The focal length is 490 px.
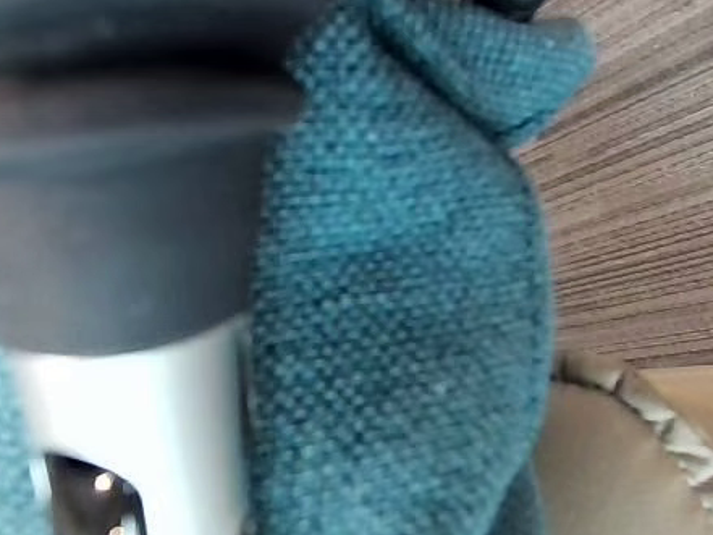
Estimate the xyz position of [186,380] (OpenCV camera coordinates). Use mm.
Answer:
(-19, 13, 55)

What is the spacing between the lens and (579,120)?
0.62 metres

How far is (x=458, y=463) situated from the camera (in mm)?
67

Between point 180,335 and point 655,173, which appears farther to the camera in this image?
point 655,173

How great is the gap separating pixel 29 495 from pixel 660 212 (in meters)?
0.62

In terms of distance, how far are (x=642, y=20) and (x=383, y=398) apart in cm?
66.8

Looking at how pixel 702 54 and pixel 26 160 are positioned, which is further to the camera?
pixel 702 54

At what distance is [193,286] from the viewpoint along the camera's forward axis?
5.4 centimetres

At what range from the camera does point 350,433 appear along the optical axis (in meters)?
0.06

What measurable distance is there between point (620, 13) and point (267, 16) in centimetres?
68.0

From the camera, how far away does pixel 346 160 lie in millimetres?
60

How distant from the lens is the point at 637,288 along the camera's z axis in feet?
1.90

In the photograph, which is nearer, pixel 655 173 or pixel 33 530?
pixel 33 530

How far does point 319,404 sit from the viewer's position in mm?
62

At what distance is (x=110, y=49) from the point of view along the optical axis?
44 mm

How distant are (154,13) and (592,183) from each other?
2.107ft

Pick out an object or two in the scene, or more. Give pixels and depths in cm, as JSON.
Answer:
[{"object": "bunched cloth", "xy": [393, 325], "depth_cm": 6.5}]

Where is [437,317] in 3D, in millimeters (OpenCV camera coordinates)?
(10, 6, 66)
